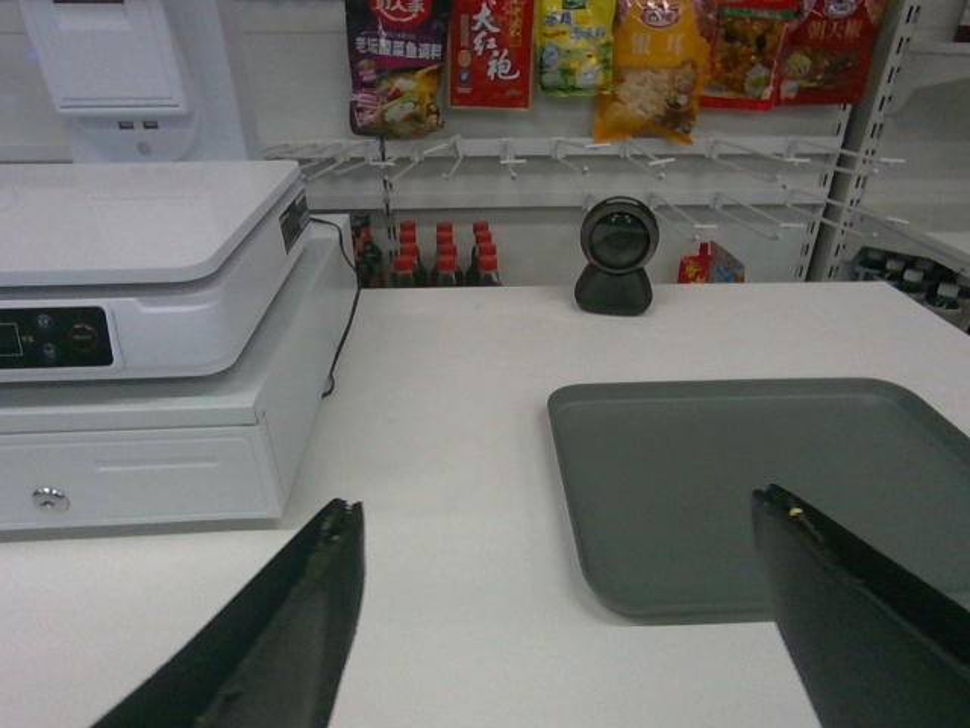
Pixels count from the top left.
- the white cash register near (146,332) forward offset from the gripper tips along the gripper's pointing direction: 0.241m
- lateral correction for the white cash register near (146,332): left
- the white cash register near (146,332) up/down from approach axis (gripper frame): 0.088m down
